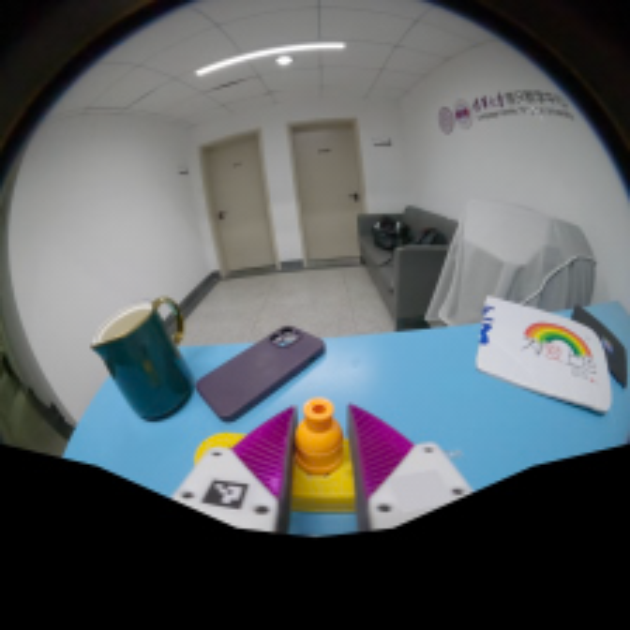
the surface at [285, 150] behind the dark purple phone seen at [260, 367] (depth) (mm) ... 2376
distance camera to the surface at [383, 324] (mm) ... 1929
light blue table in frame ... Yes
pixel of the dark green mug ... [139, 358]
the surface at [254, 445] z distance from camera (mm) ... 107
